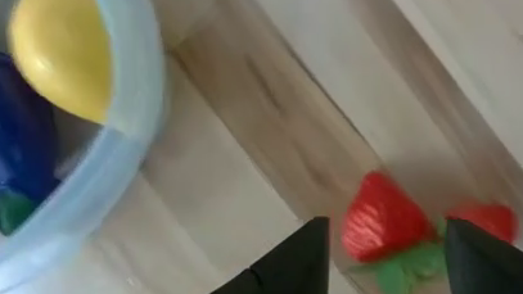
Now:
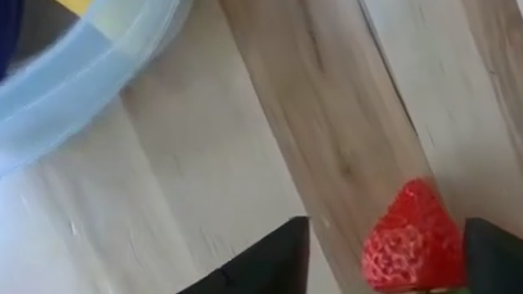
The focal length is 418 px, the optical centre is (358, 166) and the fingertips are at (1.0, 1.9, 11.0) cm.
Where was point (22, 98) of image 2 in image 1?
[74, 192]
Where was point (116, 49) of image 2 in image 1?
[131, 139]
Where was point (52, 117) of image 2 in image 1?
[96, 199]
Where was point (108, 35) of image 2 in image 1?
[122, 130]
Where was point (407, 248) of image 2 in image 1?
[370, 220]
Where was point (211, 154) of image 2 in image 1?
[216, 196]
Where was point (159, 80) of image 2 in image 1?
[164, 151]
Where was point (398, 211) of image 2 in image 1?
[362, 197]
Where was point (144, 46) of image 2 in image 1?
[148, 132]
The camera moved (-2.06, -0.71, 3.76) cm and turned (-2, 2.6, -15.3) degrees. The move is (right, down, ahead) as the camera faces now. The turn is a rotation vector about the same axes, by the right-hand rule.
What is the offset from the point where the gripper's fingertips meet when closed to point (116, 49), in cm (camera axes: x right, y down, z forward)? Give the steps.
Same point in image 1: (131, 139)
Lens distortion: small
With the camera's turn undone = (131, 139) rotated by (2, -2.6, 15.3) degrees = (122, 60)
Disparity in y = 60 − 49 = 11 px
Pixels from centre = 60 − 166 = -106 px
Depth = (focal length × move down − pixels from centre × move ahead) / disparity = (418 × (-0.71) − (-106) × 3.76) / 11 = (-296.78 − (-398.56)) / 11 = 101.78 / 11 = 9.3 cm
Right of the camera = (x − centre x) × depth / focal length = (116 − 358) × 9.3 / 418 = -5.4 cm
Down from the camera = (y − centre y) × depth / focal length = (49 − 166) × 9.3 / 418 = -2.6 cm
From the fingertips = (right, down, depth) − fingertips = (-5.4, -2.6, 9.3) − (1.0, 1.9, 11.0) = (-6.4, -4.5, -1.7) cm
Is that point where the fingertips would close? no
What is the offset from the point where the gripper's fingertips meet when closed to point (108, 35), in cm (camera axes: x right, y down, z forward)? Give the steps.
Same point in image 1: (122, 130)
Lens distortion: small, but the parallax is too slight for a reliable depth
Estimated depth ≈ 9.2 cm
Right of the camera = (x − centre x) × depth / focal length = (108 − 358) × 9.2 / 418 = -5.5 cm
Down from the camera = (y − centre y) × depth / focal length = (35 − 166) × 9.2 / 418 = -2.9 cm
From the fingertips = (right, down, depth) − fingertips = (-5.5, -2.9, 9.2) − (1.0, 1.9, 11.0) = (-6.5, -4.8, -1.8) cm
Is that point where the fingertips would close? no
